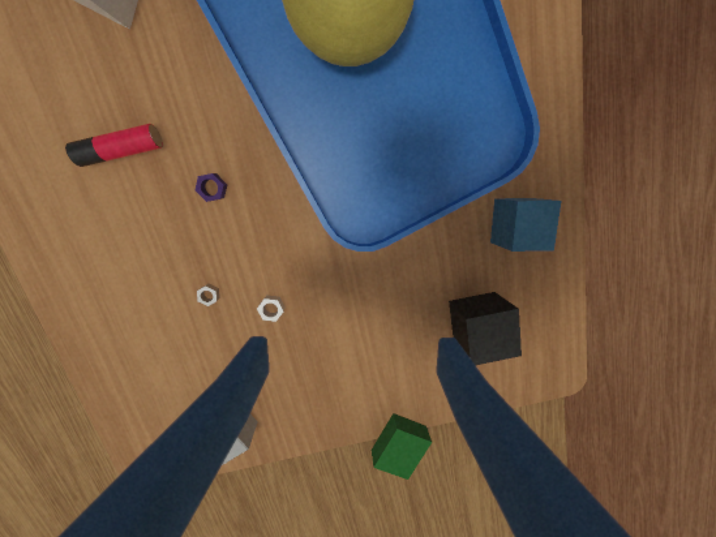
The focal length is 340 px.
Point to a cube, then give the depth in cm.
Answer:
(487, 327), 22.3 cm

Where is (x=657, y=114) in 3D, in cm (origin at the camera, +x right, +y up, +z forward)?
(40.6, 20.8, 45.9)

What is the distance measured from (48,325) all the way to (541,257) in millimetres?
359

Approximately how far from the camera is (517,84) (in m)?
0.21

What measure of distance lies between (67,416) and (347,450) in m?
0.22

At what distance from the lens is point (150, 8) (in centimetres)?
19.9

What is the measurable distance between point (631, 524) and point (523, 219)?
88.7 cm

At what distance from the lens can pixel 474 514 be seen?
312mm

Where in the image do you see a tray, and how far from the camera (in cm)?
[389,110], 21.7 cm

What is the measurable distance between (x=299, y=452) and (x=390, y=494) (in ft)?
0.31

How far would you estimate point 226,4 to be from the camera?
199 millimetres

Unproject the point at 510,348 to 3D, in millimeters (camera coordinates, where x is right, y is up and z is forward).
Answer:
(104, -55, 229)

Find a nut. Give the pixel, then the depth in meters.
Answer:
[266,313], 0.244 meters

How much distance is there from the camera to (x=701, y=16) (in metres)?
0.39

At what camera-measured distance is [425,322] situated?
0.26 meters

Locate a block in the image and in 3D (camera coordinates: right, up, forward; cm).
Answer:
(524,223), at (10.5, 2.8, 21.2)

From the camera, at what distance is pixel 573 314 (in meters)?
0.27

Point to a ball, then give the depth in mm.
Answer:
[347, 7], 150 mm

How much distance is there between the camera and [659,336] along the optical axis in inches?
20.88
